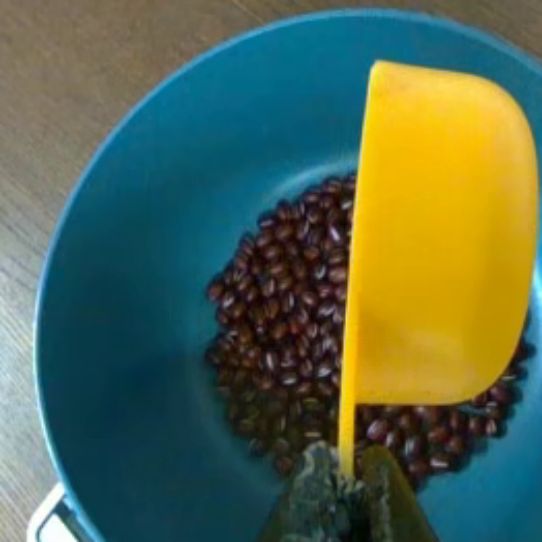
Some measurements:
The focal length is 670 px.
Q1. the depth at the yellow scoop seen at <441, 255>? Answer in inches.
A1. 4.0 inches

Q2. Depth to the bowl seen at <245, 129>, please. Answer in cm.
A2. 22.8 centimetres

